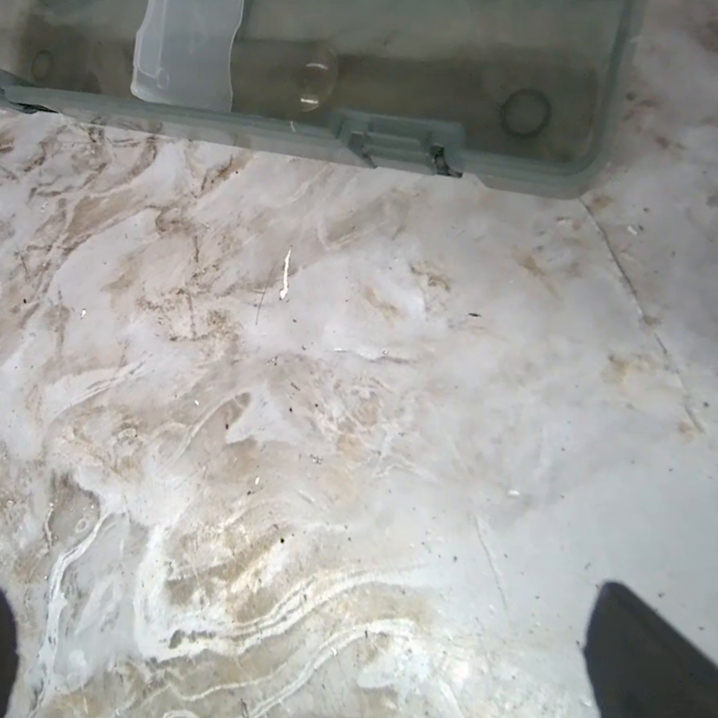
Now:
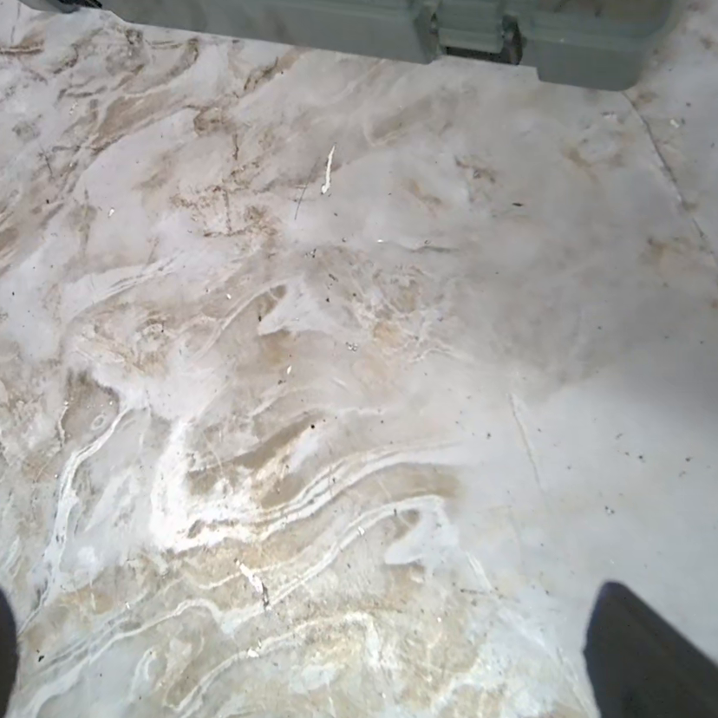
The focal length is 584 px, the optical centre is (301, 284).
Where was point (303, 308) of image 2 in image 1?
[267, 417]
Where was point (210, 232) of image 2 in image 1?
[176, 336]
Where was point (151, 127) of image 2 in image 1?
[116, 227]
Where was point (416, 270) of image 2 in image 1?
[376, 381]
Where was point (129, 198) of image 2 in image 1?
[99, 299]
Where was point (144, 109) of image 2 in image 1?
[109, 209]
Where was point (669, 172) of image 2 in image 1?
[628, 284]
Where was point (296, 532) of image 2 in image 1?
[272, 649]
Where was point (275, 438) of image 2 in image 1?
[246, 550]
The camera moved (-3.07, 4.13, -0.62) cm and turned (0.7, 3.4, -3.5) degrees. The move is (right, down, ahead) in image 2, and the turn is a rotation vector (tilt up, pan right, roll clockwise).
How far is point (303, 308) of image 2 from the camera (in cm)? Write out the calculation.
In image 1: (267, 417)
Lens distortion: small, but non-square pixels can throw off triangulation
Depth by eye ≈ 23.4 cm
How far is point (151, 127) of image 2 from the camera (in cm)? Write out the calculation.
In image 1: (116, 227)
Lens distortion: small, but non-square pixels can throw off triangulation
Depth by eye ≈ 27.3 cm
